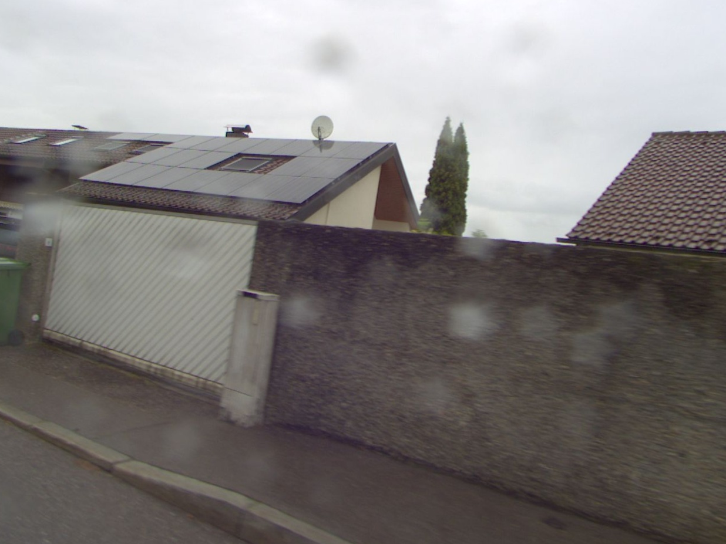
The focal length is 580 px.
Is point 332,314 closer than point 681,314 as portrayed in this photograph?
No

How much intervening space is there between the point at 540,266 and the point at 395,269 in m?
1.15

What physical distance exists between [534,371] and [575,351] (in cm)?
30

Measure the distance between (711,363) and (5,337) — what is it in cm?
736

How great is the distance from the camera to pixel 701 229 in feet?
37.2

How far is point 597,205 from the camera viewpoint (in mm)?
13213

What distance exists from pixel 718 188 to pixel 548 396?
11166mm

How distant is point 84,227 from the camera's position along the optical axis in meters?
7.26

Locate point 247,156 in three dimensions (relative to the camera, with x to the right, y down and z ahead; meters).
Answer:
(-3.77, -3.62, 18.58)

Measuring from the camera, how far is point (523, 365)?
165 inches

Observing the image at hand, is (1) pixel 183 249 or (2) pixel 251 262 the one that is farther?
(1) pixel 183 249

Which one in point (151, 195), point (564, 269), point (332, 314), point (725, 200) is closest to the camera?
point (564, 269)

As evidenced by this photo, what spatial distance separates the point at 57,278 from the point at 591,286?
654cm

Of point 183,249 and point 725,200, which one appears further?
point 725,200

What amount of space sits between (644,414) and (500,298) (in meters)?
1.17

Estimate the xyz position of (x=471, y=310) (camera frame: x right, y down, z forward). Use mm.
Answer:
(812, 280, 4441)

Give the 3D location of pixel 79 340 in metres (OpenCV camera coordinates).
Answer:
(-3.57, 0.83, 7.05)

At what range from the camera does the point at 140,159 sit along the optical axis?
18.5 meters

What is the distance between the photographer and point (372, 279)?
4830 millimetres

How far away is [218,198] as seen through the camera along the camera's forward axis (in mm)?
14763

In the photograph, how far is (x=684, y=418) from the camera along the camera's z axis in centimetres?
373

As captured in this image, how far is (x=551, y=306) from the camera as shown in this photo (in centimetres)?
416

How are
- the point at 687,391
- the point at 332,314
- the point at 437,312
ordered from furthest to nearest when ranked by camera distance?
the point at 332,314
the point at 437,312
the point at 687,391
